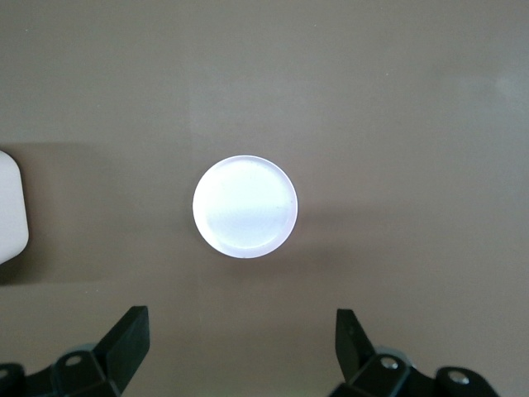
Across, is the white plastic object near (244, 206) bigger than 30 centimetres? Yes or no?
no
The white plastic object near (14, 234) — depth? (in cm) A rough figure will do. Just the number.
54
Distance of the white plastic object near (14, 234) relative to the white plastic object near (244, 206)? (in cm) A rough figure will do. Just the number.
39
